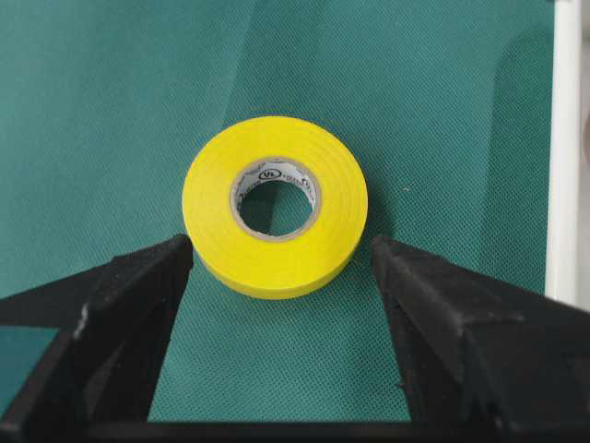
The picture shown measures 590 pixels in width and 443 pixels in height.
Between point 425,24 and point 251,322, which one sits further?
point 425,24

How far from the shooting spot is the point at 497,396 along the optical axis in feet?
0.265

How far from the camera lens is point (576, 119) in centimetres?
22.6

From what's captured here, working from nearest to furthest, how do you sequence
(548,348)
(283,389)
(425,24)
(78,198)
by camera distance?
(548,348)
(283,389)
(78,198)
(425,24)

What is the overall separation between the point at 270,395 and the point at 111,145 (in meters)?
0.131

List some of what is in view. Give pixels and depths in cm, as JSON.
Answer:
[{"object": "yellow roll", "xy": [275, 206], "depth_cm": 26.0}]

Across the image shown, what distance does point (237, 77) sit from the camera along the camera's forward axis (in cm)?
28.1

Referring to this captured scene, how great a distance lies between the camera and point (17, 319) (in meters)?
0.091

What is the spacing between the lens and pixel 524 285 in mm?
249

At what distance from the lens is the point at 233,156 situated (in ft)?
0.806

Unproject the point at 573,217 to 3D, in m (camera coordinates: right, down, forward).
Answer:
(0.101, -0.005, 0.213)

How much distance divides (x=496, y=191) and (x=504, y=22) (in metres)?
0.091

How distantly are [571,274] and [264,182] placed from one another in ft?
0.419

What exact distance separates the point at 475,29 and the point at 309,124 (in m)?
0.106

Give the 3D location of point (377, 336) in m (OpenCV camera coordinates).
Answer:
(0.035, 0.043, 0.242)

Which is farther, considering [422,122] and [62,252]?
[422,122]

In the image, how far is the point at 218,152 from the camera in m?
0.246

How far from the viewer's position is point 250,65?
0.284 metres
